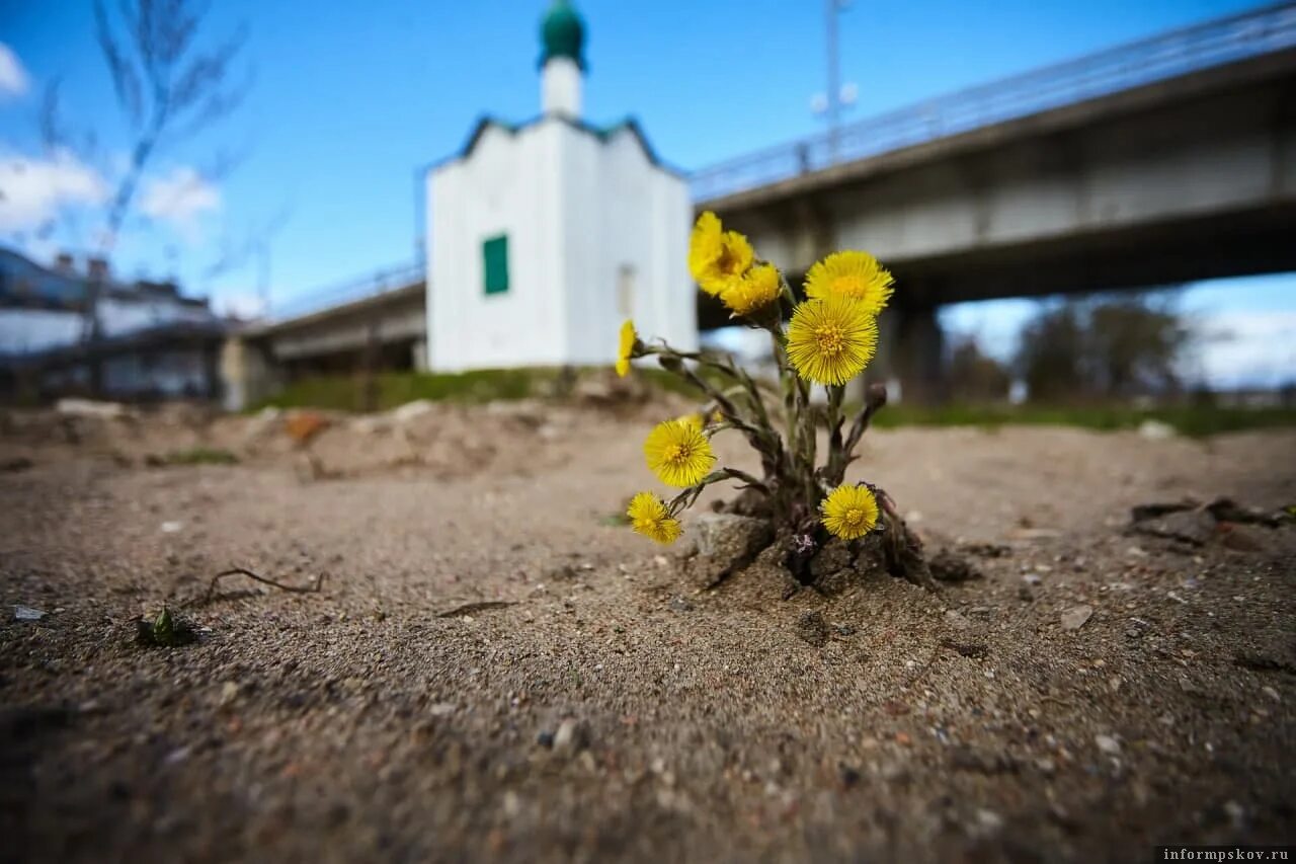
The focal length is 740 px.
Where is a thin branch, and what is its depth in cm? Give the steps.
Location: (263, 581)
Edge pixels: (212, 581), (323, 583)
Apparent size = √((323 − 212)² + (583 − 581)²) = 111 px
Real size ≈ 4.7 cm
Distance = focal length × real size ÷ apparent size = 740 × 4.7 ÷ 111 = 31.3 cm
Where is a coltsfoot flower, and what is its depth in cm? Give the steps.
Location: (831, 338)
Edge pixels: (792, 365), (871, 313)
Apparent size = √((871 − 792)² + (365 − 313)²) = 95 px
Real size ≈ 3.0 cm
Distance = focal length × real size ÷ apparent size = 740 × 3.0 ÷ 95 = 23.4 cm
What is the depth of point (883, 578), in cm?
28.5
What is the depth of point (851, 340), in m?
0.236
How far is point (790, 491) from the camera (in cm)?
29.5
